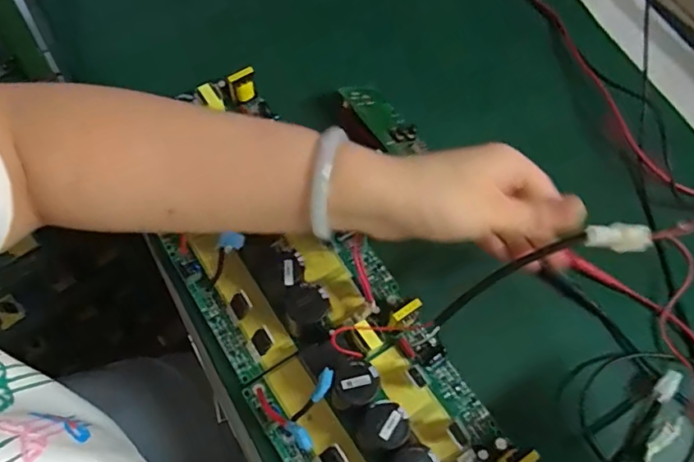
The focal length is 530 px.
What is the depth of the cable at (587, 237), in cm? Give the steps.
Edges: (436, 316), (652, 236)
Actual size: about 15.2 cm
Size in pixels = sqrt((652 - 436)^2 + (316 - 236)^2) = 230 px
Distance = focal length * actual size / size in pixels = 530 * 15.2 / 230 = 35.0 cm
